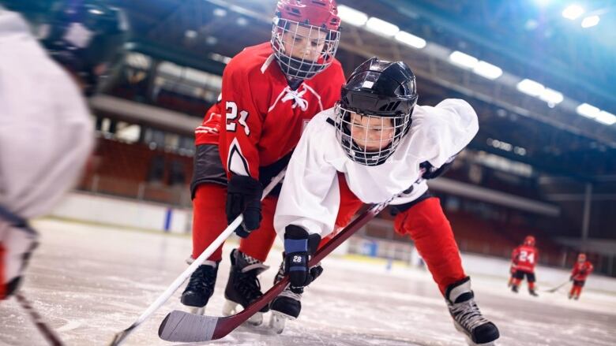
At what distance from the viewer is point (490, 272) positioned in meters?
10.1

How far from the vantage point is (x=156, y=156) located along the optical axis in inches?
479

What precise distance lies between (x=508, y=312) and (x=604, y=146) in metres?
13.6

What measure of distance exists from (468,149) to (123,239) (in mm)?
12006

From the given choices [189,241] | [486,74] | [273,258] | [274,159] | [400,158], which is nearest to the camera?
[400,158]

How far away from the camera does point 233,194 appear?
5.07ft

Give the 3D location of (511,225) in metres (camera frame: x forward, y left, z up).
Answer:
(16.86, -6.73, -1.72)

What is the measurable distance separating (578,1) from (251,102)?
25.2 ft

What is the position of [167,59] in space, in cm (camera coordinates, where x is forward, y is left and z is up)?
(1101, 305, 246)

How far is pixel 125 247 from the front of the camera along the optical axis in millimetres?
4918

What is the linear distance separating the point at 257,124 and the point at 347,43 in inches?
310

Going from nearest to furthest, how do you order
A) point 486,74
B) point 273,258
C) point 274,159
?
point 274,159, point 273,258, point 486,74

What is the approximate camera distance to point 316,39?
1590 millimetres

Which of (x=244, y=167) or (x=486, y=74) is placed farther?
(x=486, y=74)

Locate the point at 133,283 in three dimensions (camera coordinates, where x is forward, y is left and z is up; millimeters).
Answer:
(2359, 806, -512)

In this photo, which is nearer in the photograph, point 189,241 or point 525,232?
point 189,241

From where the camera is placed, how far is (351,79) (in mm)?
1454

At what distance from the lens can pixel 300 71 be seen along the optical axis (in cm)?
158

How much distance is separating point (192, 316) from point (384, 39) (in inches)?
335

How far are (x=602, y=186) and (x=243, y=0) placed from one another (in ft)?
47.7

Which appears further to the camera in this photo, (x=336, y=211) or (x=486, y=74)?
(x=486, y=74)

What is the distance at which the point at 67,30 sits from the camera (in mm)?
785

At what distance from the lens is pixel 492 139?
15320mm
